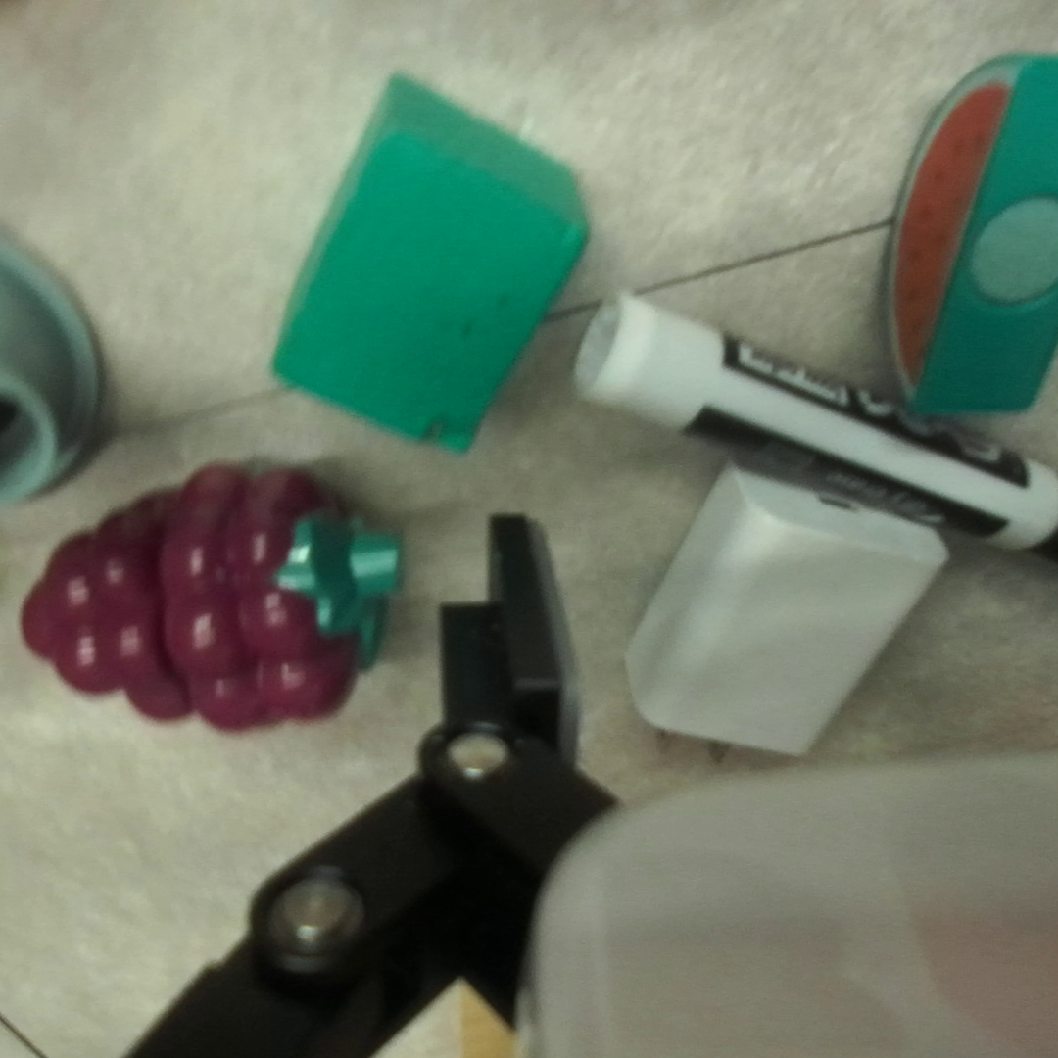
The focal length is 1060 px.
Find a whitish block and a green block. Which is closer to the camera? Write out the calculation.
Whitish block: at (774, 623), depth ≈ 19.4 cm
Green block: at (432, 265), depth ≈ 14.4 cm
Comparison: 14.4 < 19.4
Closer: green block
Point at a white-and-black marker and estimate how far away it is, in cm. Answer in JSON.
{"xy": [872, 443], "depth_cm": 18.0}
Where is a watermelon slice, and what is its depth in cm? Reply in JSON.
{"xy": [1039, 245], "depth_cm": 15.1}
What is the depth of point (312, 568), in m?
0.167
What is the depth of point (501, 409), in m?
0.194
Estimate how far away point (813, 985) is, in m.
0.070
